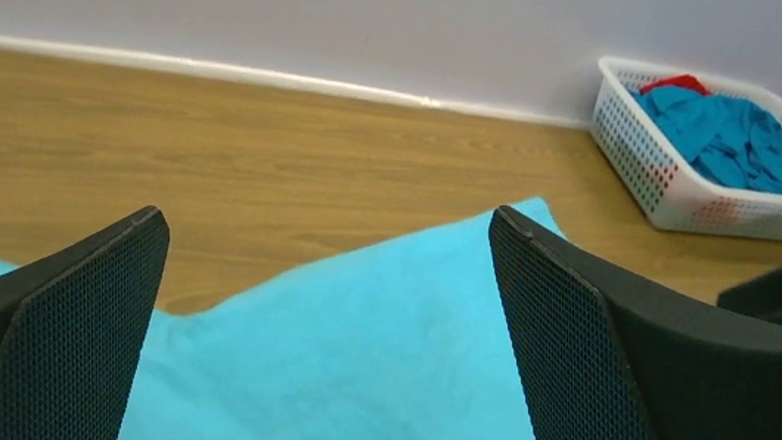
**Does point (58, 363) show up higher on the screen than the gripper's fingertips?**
no

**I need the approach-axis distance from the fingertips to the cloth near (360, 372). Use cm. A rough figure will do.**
7 cm

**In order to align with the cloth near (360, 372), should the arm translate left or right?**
right

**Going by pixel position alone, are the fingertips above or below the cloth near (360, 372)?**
above

